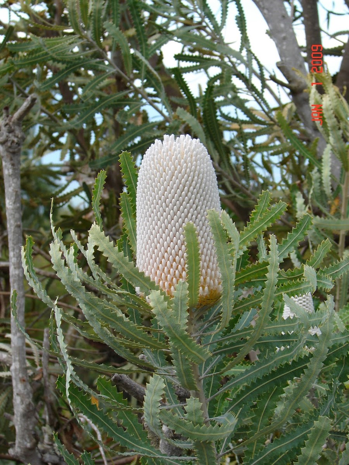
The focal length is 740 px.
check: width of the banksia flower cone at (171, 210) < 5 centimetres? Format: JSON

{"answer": false}

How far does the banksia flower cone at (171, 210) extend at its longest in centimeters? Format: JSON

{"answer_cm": 12.7}

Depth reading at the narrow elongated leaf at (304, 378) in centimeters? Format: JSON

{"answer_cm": 51.9}

